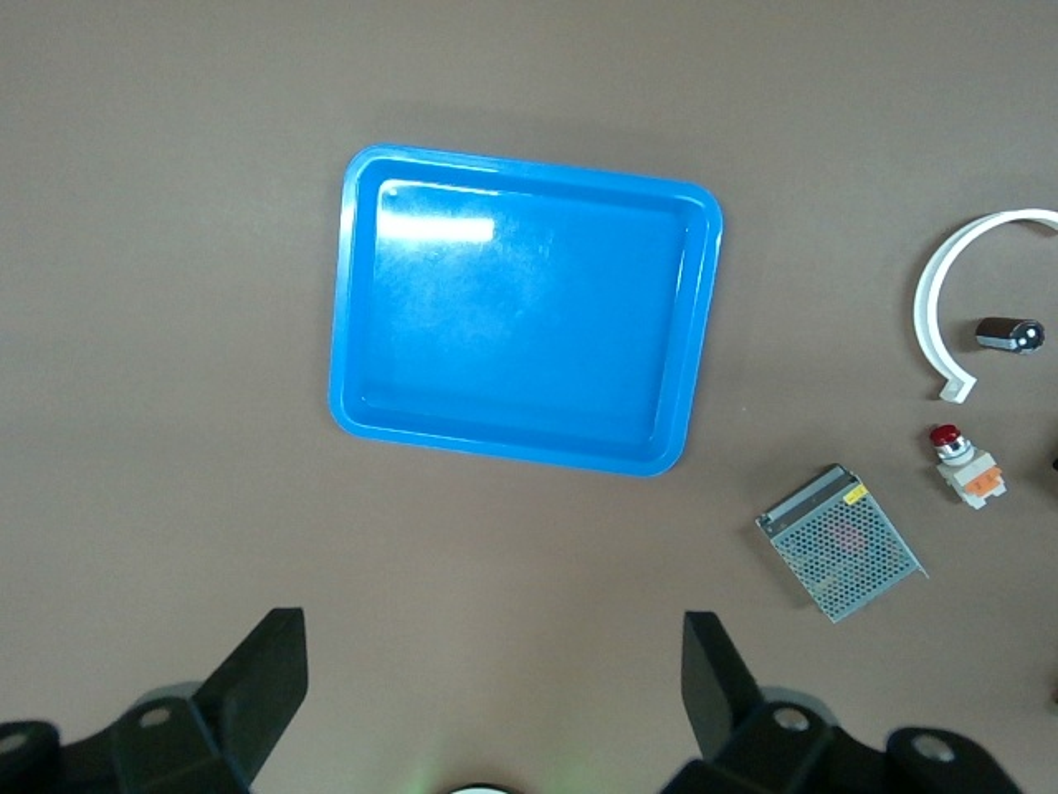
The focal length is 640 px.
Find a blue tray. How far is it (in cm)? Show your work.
Pixel: (523, 301)
Edge pixels: (337, 284), (704, 335)
Apparent size = √((704 − 337)² + (335 − 284)²) = 371 px
True size ≈ 33.4 cm
Depth = focal length × true size ÷ apparent size = 640 × 33.4 ÷ 371 = 57.6 cm
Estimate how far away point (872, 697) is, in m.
0.67
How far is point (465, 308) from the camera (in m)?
0.61
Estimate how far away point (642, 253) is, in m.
0.59
